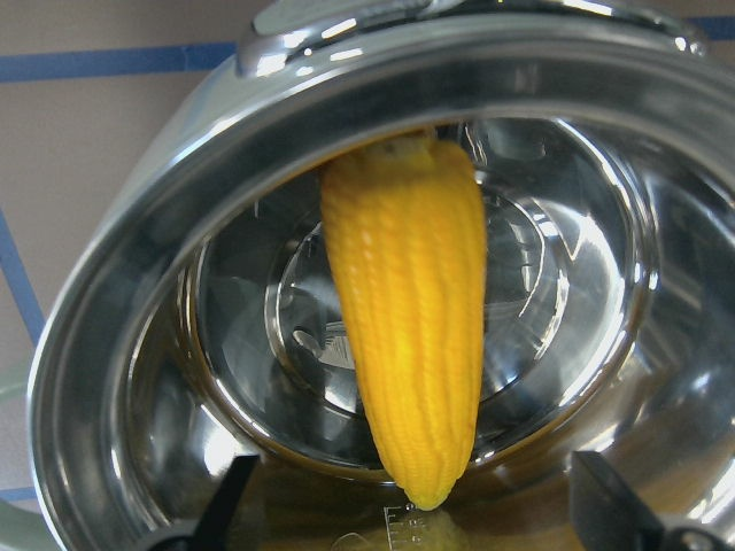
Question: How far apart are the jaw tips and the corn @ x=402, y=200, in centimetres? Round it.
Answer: 8

